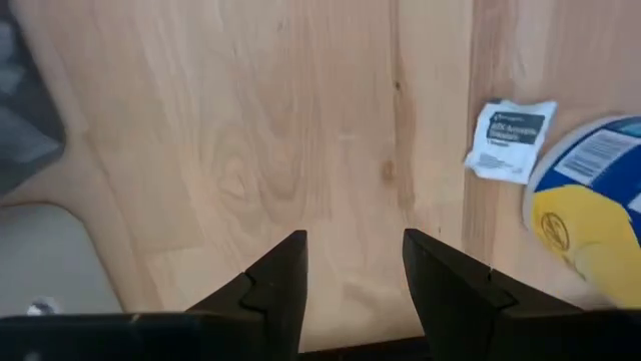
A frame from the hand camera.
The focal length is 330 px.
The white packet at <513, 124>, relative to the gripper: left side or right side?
right
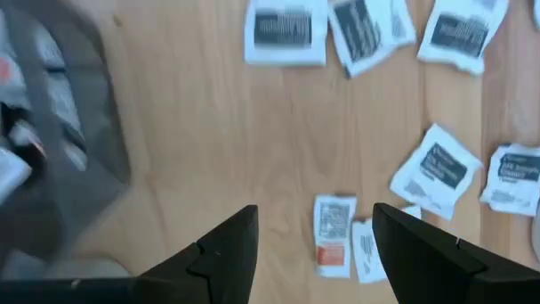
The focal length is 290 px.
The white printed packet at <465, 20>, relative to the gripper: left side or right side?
right
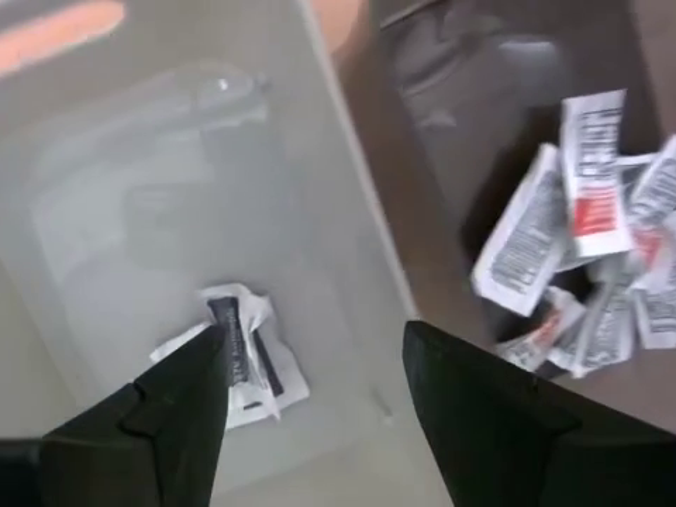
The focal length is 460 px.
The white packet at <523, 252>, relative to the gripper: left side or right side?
right
